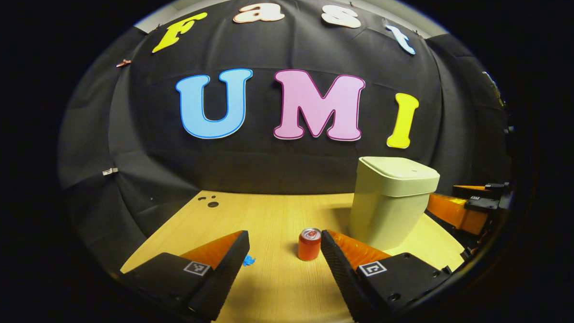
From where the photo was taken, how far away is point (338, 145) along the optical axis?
1.991ft

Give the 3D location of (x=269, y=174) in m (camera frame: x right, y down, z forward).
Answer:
(-0.075, 0.063, 0.663)

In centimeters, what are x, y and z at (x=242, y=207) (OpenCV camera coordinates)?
(-19.4, 22.8, 62.8)

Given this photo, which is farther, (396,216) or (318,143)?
(318,143)

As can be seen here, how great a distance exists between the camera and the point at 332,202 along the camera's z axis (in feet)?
2.203

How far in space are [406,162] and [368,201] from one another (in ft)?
0.638

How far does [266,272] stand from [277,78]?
716 mm

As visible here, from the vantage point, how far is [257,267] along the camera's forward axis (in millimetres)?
319

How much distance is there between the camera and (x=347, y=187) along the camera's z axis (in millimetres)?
700

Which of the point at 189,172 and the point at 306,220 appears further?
the point at 189,172

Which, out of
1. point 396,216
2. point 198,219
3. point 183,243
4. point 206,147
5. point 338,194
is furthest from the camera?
point 338,194

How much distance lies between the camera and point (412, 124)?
54.5 centimetres

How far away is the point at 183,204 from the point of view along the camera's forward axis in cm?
67.0

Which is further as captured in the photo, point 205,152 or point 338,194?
point 338,194

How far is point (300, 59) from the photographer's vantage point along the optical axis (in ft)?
1.569

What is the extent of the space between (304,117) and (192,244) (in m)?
0.655

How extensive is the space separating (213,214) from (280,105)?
56.1 centimetres

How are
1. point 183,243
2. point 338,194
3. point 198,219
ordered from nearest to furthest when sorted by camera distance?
point 183,243 → point 198,219 → point 338,194

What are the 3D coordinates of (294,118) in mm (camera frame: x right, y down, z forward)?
(27, -185, 561)

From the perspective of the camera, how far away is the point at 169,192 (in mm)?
625

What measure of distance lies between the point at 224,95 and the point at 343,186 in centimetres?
69.5

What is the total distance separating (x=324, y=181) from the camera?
68.1 cm

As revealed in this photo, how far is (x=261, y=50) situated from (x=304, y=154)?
1.741 ft
